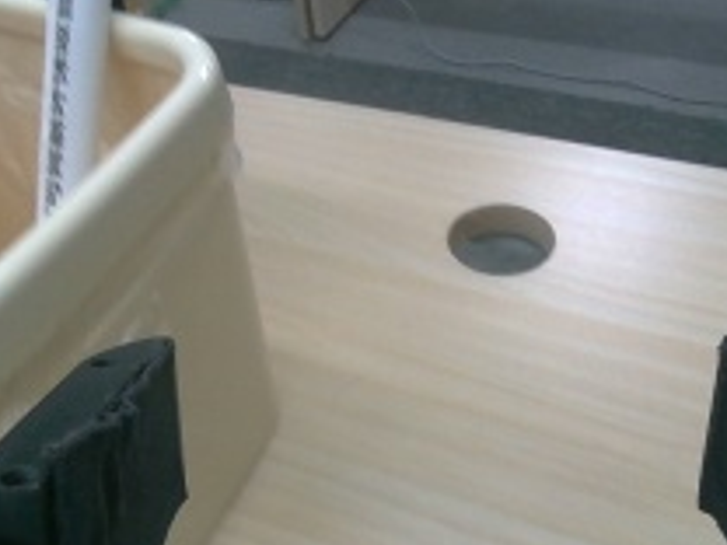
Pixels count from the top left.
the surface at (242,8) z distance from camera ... 202.5 cm.
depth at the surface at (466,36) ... 184.3 cm.
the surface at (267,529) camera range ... 26.3 cm.
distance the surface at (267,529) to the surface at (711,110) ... 154.9 cm.
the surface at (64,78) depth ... 18.9 cm.
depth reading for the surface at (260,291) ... 35.1 cm.
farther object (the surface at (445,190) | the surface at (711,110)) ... The surface at (711,110).
